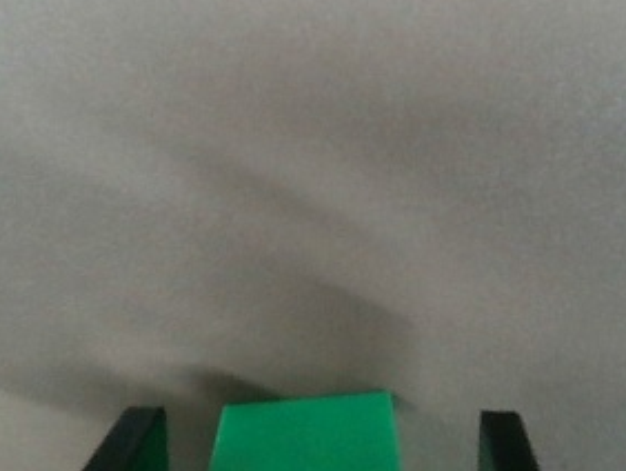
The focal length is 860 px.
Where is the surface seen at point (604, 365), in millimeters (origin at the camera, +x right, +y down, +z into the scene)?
(52, 23, 151)

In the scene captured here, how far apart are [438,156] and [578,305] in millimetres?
37

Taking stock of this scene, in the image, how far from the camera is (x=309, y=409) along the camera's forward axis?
0.156 meters

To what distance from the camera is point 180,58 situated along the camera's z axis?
13.7 cm

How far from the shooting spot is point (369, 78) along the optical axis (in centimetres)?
13.7

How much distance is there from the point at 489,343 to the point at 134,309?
0.202 ft

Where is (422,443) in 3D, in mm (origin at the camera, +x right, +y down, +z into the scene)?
(20, 37, 158)

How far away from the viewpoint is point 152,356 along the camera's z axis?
15.4 centimetres

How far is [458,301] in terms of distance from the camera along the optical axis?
149 millimetres

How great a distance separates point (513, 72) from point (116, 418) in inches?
3.63

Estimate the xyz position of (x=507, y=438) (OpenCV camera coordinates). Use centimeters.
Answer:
(3.3, 3.4, 14.5)

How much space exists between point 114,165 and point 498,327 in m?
0.071

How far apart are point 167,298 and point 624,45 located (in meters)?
0.087

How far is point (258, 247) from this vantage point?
14.7 cm

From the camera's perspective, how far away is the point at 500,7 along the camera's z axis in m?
0.132

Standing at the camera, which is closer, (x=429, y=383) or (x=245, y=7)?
(x=245, y=7)

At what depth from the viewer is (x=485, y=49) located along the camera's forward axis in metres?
0.134

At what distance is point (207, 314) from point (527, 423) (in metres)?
0.060

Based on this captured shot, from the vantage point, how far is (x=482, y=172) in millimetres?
141
